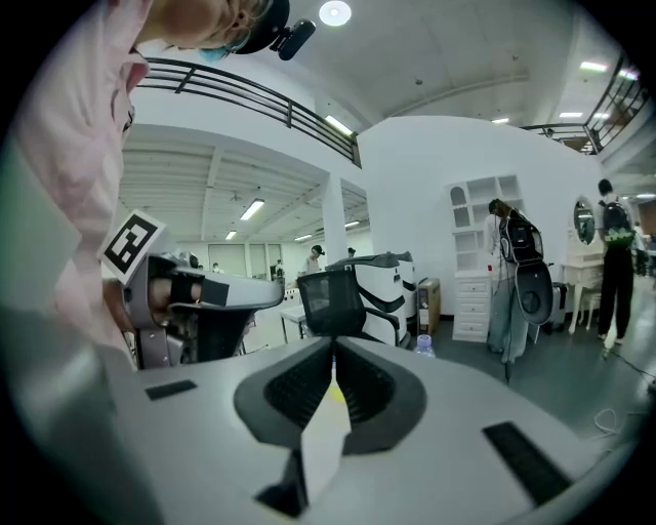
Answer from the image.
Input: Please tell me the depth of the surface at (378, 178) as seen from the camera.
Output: 8.2 feet
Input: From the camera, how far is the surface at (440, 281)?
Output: 6.3 feet
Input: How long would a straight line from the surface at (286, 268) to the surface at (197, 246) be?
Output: 10.9 feet
